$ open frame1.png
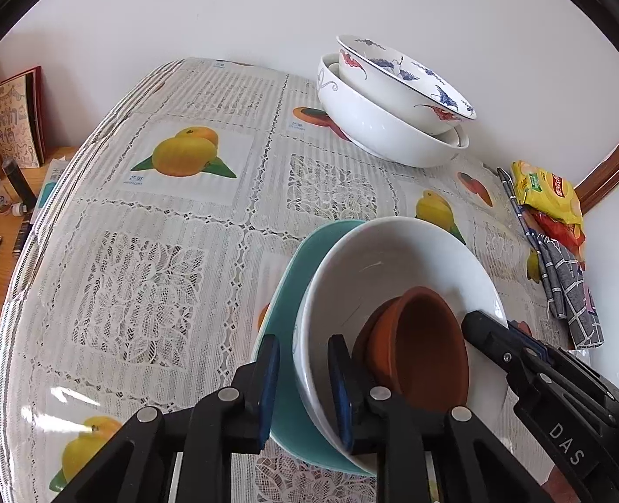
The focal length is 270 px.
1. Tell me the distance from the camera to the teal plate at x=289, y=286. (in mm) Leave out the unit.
133
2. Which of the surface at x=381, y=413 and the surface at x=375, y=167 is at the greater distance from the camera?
surface at x=375, y=167
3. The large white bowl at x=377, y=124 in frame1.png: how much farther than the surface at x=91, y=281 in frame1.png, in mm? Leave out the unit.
92
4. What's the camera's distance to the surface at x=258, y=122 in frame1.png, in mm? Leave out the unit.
250
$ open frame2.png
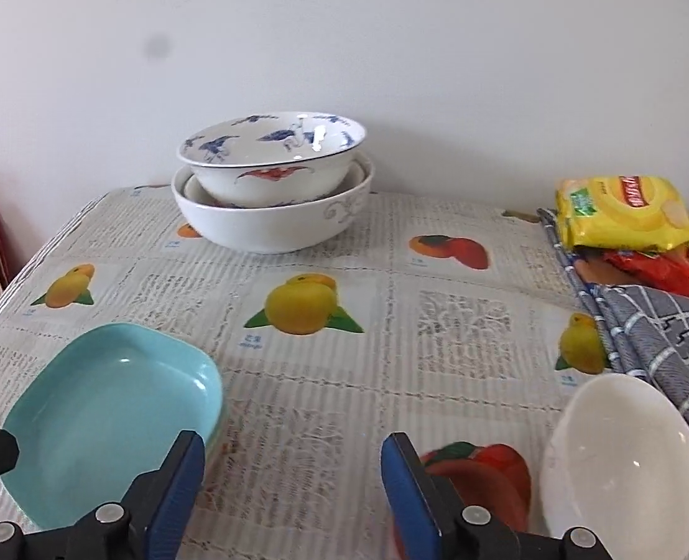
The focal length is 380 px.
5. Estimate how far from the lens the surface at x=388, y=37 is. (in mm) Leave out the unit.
382
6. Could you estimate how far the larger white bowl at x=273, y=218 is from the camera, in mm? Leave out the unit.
295
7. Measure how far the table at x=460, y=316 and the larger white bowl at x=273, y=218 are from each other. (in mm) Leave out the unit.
167
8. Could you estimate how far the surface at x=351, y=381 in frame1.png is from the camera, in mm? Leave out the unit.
79
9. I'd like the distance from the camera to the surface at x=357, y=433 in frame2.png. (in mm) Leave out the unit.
220
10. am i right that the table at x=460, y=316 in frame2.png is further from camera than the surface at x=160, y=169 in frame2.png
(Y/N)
N
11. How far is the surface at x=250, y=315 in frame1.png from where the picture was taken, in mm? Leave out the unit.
155
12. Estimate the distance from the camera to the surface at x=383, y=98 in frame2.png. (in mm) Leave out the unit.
425
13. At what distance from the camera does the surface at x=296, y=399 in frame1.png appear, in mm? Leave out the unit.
104
